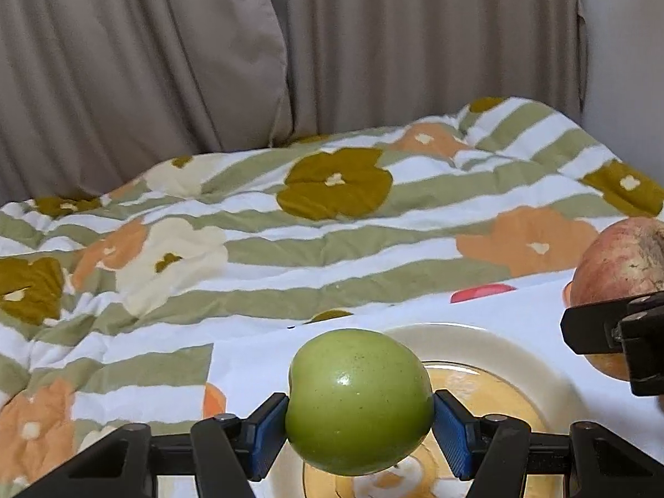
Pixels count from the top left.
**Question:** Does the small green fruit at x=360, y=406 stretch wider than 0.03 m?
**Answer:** yes

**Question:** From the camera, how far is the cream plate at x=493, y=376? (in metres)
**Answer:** 0.281 m

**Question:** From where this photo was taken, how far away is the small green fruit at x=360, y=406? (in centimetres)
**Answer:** 12.0 cm

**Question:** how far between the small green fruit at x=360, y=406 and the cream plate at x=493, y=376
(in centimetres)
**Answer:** 18.8 cm

